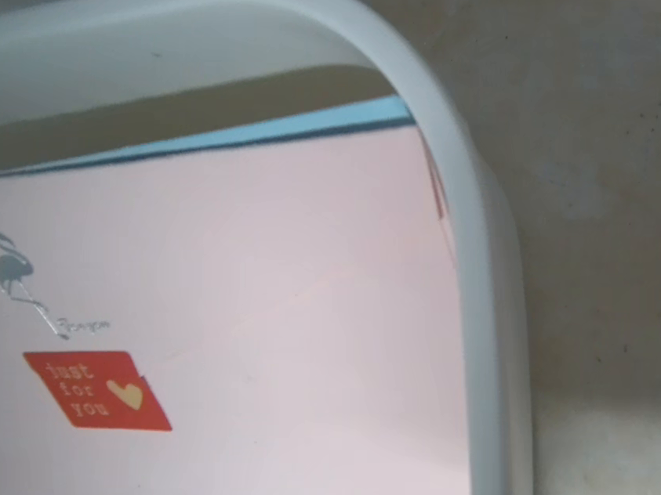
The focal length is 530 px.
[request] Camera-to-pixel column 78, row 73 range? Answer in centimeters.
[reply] 14.2cm
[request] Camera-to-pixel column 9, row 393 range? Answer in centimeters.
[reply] 19.4cm
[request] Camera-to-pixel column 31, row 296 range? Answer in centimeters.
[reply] 17.3cm
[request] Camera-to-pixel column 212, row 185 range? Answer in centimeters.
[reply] 13.2cm
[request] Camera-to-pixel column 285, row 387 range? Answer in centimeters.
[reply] 14.7cm
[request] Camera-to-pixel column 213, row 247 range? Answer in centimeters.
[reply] 13.9cm
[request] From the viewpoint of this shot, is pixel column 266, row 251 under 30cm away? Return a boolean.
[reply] true
